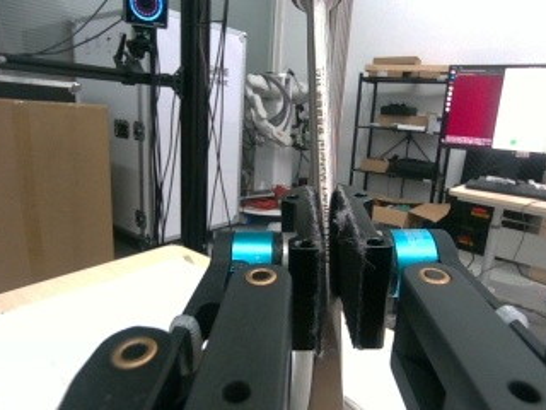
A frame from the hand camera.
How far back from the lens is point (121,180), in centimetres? Close to 222.7 centimetres.
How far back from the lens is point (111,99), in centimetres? Close to 214.1 centimetres.
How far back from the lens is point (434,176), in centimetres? Close to 272.3 centimetres.
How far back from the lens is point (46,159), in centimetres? Close to 163.8 centimetres.
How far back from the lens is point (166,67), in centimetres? Close to 174.7 centimetres.
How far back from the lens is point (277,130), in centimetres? Close to 289.5 centimetres.
